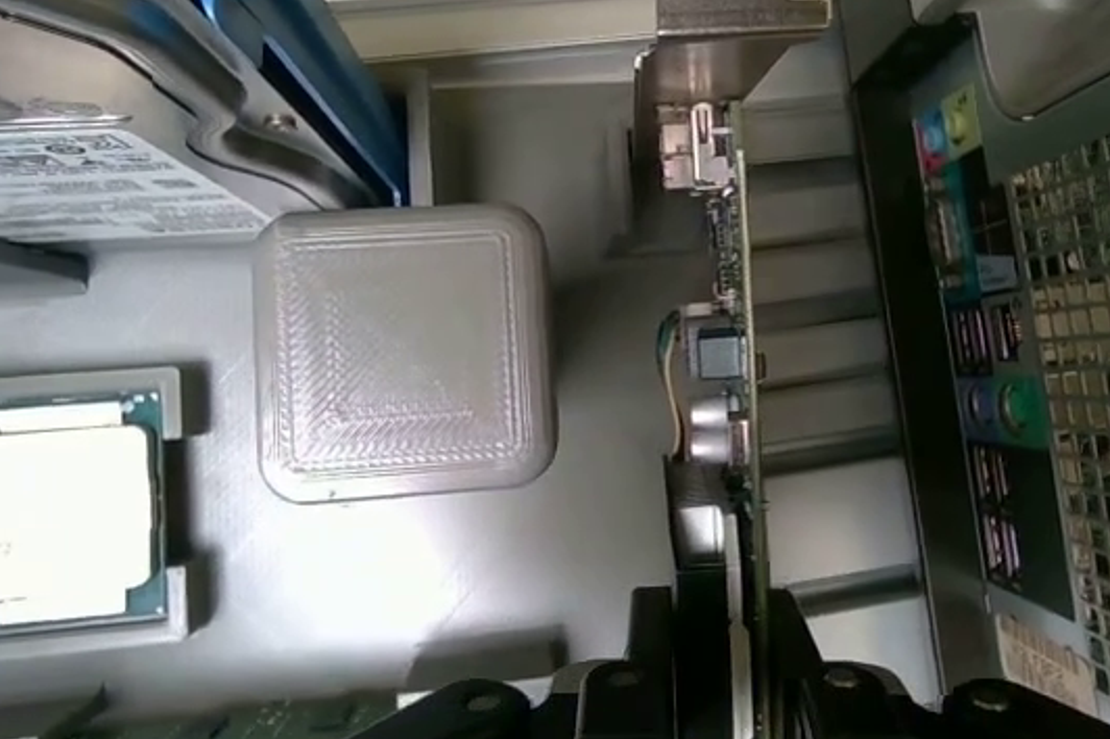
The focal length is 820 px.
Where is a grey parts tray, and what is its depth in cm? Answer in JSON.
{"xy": [399, 320], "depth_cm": 8.3}
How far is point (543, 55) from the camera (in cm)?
23.7
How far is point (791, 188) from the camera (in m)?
0.24
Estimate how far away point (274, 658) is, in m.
0.20
